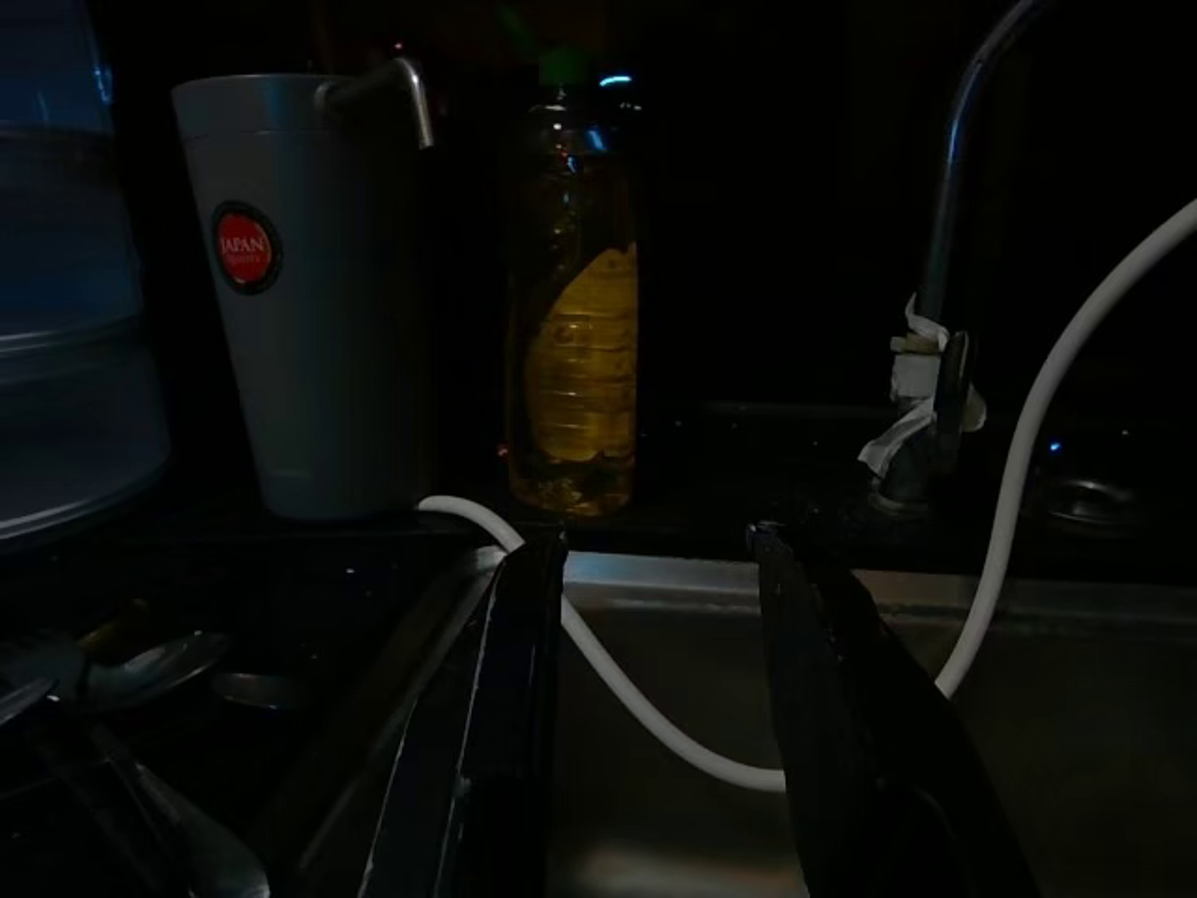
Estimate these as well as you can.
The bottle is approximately 3 inches in width.
